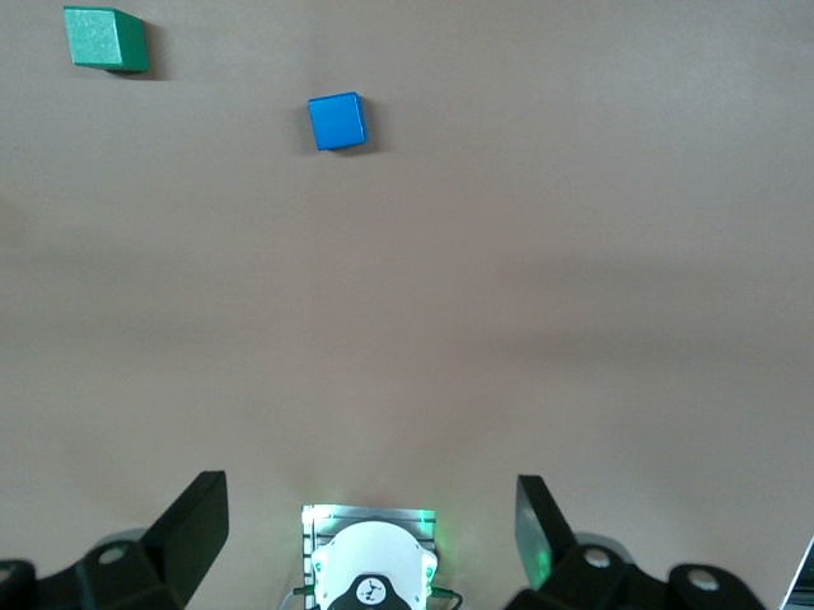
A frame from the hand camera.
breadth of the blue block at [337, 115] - 5.2 cm.
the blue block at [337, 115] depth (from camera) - 49.2 cm.
